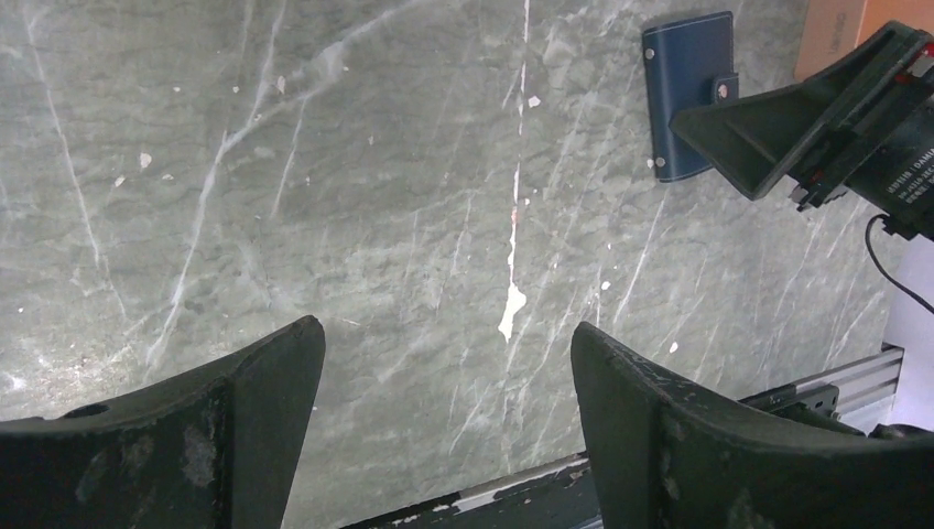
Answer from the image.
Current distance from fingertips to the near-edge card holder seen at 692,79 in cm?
28.0
